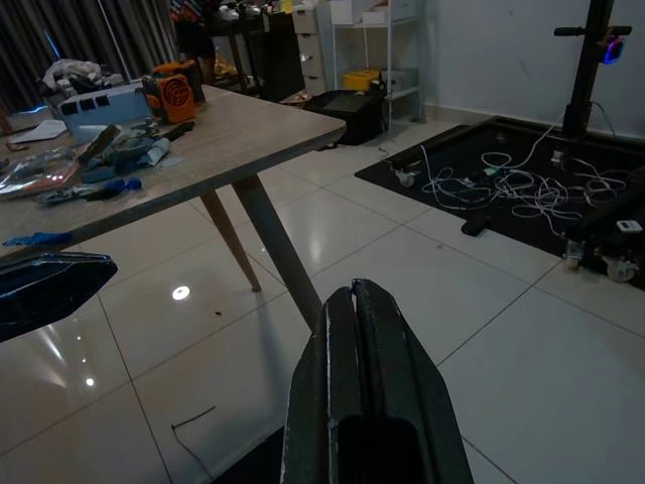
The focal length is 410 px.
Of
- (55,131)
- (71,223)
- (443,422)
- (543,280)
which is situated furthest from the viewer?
(543,280)

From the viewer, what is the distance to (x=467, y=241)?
1.38m

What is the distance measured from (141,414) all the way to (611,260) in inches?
52.06

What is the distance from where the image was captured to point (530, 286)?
1166mm

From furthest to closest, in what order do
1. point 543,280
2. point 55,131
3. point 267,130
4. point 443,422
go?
1. point 543,280
2. point 55,131
3. point 267,130
4. point 443,422

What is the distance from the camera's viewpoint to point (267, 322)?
1.27 m

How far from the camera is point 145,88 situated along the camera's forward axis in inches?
30.87

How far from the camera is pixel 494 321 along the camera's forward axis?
1.09m

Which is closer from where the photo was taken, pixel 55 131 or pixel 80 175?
pixel 80 175

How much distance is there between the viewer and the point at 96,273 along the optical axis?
0.19 meters

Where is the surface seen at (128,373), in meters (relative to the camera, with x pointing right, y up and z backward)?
(-0.570, -0.401, -1.194)

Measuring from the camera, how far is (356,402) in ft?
0.22

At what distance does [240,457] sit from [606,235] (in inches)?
43.76

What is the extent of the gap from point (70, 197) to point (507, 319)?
102.5 centimetres

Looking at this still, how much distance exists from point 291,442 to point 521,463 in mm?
921

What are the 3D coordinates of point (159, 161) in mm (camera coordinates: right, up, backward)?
(-245, 112, -613)

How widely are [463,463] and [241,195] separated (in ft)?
2.00

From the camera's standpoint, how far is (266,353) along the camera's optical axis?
1.17 metres

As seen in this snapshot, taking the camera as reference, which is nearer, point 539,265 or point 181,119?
point 181,119

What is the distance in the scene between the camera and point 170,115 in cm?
76.1

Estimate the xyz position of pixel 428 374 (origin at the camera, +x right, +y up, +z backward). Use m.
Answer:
(0.019, -0.025, -0.075)

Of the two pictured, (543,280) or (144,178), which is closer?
(144,178)

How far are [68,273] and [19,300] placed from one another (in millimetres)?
21
